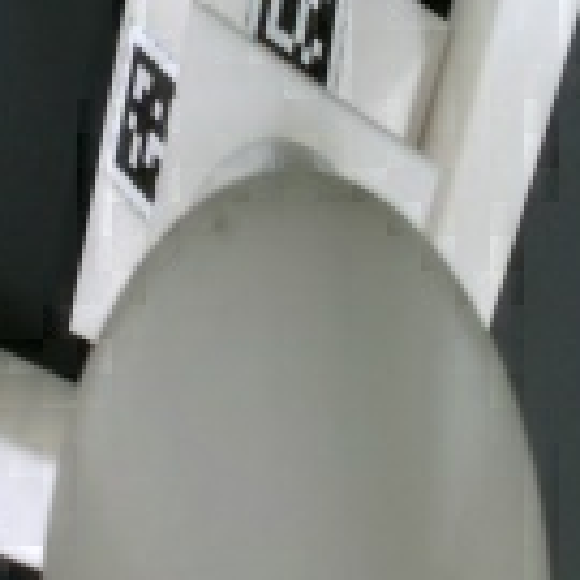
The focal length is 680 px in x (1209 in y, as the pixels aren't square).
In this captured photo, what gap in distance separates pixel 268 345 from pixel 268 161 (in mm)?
62

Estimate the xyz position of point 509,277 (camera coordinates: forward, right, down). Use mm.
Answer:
(223, 70, -2)

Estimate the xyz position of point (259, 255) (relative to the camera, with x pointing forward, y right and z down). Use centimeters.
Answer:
(7.7, -0.3, -0.2)

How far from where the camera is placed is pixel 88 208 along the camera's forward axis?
201 millimetres

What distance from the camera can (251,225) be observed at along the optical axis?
0.258 feet

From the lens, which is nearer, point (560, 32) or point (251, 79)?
point (251, 79)

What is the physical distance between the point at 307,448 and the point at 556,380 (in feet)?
0.602

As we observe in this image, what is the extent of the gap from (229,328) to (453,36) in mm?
137

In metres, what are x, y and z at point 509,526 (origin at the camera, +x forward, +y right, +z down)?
(0.076, 0.024, 0.015)

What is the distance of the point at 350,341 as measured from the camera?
0.075m

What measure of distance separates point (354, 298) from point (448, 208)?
10.9cm

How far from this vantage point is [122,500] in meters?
0.069

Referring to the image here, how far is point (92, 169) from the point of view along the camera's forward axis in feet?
0.653

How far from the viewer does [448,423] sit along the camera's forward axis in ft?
0.249

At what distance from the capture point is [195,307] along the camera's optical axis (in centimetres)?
7.4

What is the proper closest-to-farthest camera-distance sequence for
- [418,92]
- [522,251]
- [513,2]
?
[513,2]
[418,92]
[522,251]

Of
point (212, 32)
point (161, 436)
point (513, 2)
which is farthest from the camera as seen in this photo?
point (513, 2)

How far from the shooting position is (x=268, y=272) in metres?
0.076

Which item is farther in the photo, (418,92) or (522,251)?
(522,251)

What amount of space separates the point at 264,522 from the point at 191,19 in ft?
0.272

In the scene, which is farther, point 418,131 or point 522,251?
point 522,251

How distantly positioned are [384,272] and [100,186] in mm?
134

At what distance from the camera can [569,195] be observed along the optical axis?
220mm
